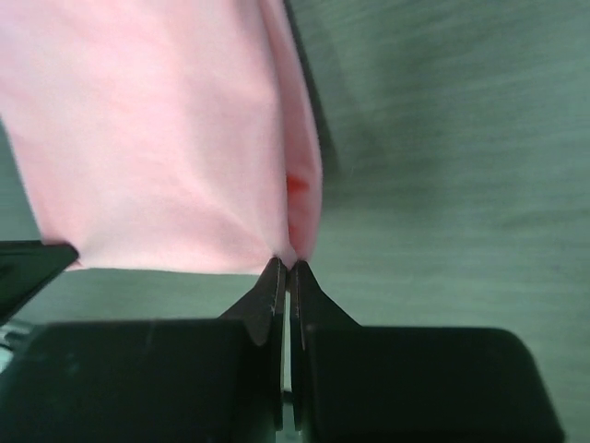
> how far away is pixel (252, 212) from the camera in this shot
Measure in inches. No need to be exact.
roughly 7 in
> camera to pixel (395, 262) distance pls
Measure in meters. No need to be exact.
roughly 0.18 m
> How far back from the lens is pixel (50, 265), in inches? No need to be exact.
roughly 10 in
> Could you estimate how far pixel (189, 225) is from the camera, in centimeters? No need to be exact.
roughly 21 cm
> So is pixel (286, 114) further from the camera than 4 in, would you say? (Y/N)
Y
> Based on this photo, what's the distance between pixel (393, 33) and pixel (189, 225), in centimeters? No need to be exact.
roughly 14 cm
